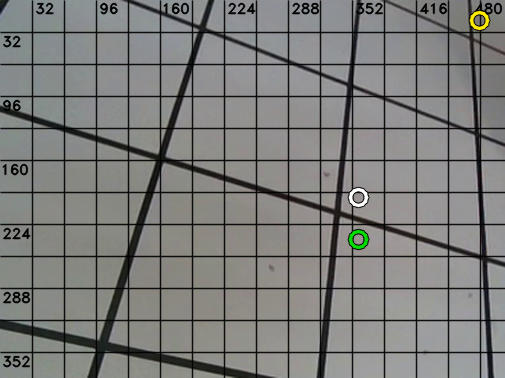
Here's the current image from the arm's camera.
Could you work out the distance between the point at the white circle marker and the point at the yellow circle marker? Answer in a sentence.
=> The 3D distance between the point at the white circle marker and the point at the yellow circle marker comes to 9.2 in.
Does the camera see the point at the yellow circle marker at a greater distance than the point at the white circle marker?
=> yes
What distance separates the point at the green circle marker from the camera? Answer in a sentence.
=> The point at the green circle marker appears at a camera distance of 11.7 in.
